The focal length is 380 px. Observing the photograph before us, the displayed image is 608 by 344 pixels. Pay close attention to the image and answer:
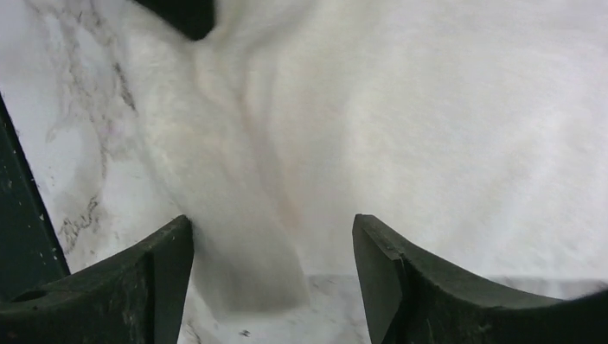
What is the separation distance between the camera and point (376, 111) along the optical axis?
19.4 centimetres

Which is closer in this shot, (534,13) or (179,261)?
(179,261)

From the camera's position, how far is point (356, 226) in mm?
142

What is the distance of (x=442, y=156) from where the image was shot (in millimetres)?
200

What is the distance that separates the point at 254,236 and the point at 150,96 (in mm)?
93

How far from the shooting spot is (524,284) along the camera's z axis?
0.217 metres

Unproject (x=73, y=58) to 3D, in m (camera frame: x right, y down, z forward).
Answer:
(-0.119, -0.059, 0.188)

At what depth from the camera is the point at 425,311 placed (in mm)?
73

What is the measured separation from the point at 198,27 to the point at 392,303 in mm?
135

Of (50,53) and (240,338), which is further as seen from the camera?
(240,338)

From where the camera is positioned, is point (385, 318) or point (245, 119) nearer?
point (385, 318)

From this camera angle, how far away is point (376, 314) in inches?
4.40

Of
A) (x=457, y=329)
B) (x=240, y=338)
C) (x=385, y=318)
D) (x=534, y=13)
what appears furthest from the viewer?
(x=240, y=338)

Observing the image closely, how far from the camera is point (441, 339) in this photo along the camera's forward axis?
0.066 meters

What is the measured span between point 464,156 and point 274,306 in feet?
0.446

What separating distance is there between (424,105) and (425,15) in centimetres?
4.4

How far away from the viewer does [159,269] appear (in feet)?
0.333

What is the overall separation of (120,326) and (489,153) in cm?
18.8

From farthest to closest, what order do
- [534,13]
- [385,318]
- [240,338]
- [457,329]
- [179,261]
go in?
[240,338], [534,13], [179,261], [385,318], [457,329]

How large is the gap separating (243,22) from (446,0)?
9.9cm

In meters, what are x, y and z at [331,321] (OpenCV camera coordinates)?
(0.016, 0.089, 0.222)

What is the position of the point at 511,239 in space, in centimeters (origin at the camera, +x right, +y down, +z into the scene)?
(11.5, 3.8, 21.1)

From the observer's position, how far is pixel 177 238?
0.119 metres
